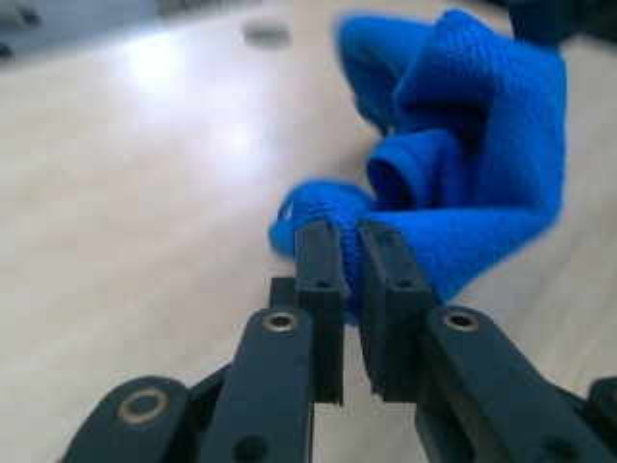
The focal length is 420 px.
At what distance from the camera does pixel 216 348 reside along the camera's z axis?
19.1 cm

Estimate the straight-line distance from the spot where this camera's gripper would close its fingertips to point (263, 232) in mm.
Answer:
133

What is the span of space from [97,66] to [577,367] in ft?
1.381

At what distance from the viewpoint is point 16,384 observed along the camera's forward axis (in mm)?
175

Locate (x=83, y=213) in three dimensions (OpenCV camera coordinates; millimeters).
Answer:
(-134, -11, 246)

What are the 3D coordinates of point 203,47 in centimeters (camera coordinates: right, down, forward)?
(-10.4, -18.2, 41.0)

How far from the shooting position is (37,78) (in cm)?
35.5

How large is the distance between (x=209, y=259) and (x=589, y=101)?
13.97 inches

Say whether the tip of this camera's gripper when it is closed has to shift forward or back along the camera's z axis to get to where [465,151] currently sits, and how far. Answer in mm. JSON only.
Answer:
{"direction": "forward", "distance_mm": 41}

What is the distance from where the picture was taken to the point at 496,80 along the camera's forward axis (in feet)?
0.450

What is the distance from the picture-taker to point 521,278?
227 mm

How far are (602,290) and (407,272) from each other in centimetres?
20.0

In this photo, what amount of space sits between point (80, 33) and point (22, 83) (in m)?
1.723

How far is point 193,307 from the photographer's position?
206mm

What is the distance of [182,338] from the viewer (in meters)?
0.194

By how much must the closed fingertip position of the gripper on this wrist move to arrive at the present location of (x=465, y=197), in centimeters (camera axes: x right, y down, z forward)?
(4.8, -2.0, 3.7)

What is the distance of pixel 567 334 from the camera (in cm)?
20.5

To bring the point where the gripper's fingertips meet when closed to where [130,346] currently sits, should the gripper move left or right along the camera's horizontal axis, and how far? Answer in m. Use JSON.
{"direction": "left", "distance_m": 0.089}

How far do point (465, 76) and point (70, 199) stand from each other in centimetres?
23.1

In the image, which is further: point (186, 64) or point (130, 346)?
point (186, 64)

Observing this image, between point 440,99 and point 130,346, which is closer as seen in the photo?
point 440,99

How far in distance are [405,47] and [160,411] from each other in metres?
0.183

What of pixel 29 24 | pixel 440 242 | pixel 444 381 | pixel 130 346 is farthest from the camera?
pixel 29 24

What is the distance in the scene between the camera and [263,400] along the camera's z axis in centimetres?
5.4

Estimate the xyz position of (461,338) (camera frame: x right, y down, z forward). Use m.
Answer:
(0.024, 0.017, 0.065)

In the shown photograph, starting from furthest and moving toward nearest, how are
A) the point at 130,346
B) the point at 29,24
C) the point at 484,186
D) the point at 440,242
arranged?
the point at 29,24 → the point at 130,346 → the point at 484,186 → the point at 440,242

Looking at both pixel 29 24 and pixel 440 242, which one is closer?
pixel 440 242
